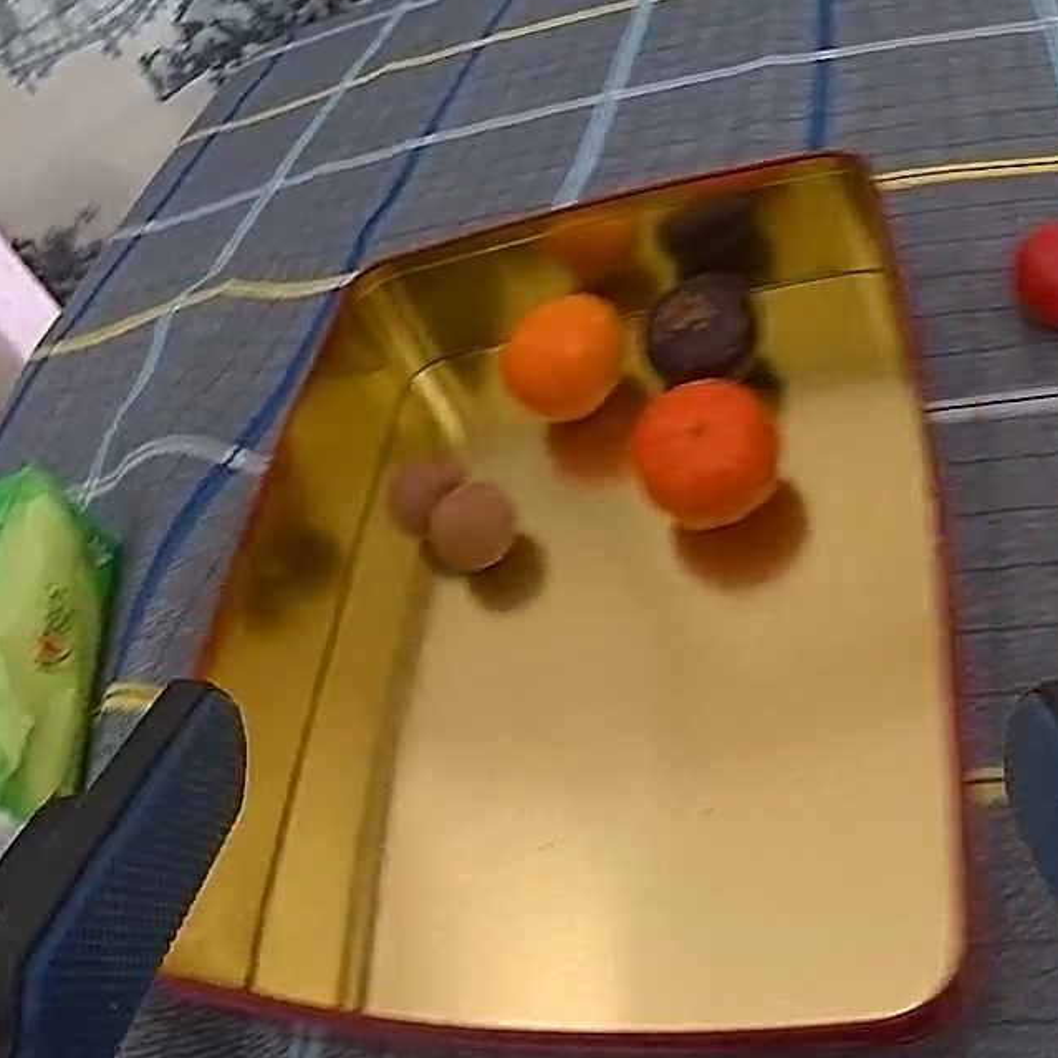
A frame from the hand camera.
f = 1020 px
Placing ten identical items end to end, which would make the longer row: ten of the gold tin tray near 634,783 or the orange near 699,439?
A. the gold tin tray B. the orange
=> A
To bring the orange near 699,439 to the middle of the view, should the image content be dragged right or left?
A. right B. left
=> B
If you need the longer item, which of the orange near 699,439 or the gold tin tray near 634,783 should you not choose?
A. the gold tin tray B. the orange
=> B
